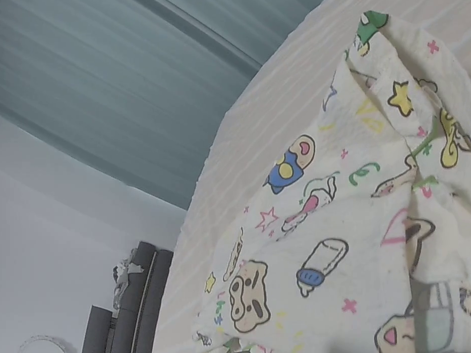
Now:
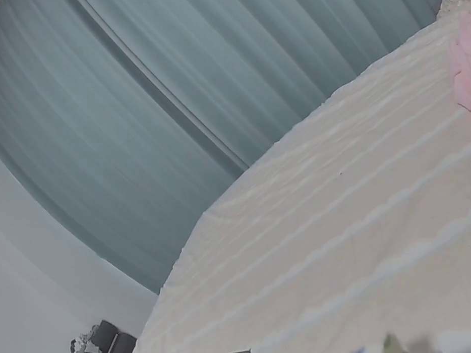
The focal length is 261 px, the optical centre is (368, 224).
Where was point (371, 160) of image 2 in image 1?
[386, 2]
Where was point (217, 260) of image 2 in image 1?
[252, 121]
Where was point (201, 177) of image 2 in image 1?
[215, 80]
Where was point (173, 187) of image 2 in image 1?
[190, 98]
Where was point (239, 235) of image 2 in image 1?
[271, 96]
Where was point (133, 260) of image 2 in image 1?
[159, 179]
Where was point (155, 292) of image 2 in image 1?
[184, 205]
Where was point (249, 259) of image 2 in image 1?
[287, 98]
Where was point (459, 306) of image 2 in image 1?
[450, 34]
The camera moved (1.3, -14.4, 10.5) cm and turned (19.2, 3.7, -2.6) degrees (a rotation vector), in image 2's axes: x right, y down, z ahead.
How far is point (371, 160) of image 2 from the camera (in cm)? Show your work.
In image 1: (386, 2)
Lens distortion: too large to triangulate
Depth ≈ 35.2 cm
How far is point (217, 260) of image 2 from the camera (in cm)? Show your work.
In image 1: (252, 121)
Lens distortion: too large to triangulate
Depth ≈ 52.9 cm
